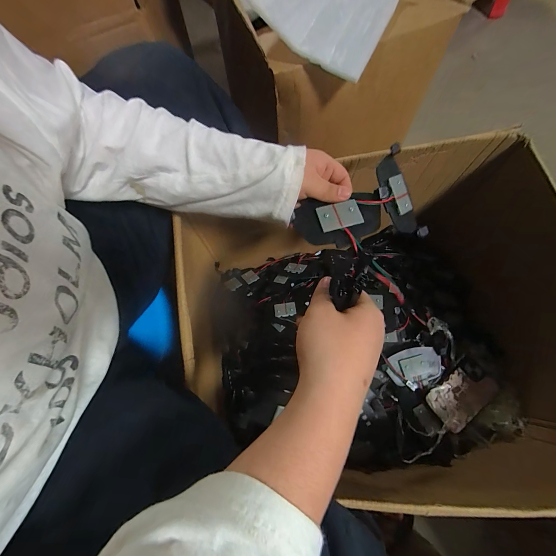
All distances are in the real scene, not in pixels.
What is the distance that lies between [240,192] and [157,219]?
0.535ft

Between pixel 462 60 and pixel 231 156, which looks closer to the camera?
pixel 231 156

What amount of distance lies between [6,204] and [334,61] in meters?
0.515

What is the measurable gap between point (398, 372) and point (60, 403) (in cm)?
48.4

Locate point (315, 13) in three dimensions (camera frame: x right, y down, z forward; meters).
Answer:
(0.069, -0.477, 0.482)

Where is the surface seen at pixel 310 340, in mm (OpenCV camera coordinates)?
(22, 43, 184)

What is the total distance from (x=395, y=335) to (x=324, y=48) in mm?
536

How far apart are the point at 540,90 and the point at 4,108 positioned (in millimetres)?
1266

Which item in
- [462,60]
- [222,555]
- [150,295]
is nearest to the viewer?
[222,555]

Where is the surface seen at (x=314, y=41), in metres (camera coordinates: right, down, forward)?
(0.064, -0.412, 0.465)

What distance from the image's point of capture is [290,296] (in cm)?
62.5

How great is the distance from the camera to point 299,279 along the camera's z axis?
0.636 m

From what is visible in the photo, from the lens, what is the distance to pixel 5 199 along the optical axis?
15.4 cm

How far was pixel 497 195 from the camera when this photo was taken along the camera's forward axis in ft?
1.717

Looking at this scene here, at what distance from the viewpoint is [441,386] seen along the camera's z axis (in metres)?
0.467

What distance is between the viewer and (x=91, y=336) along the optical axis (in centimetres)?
26.5

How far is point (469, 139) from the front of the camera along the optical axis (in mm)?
383

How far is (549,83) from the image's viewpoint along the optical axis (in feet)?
2.636

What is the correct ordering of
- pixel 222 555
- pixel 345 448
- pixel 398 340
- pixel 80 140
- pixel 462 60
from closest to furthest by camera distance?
pixel 222 555, pixel 345 448, pixel 80 140, pixel 398 340, pixel 462 60

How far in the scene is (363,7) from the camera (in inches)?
19.05

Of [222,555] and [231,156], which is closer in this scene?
[222,555]

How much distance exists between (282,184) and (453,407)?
1.523 ft

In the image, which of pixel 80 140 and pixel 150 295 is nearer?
pixel 80 140
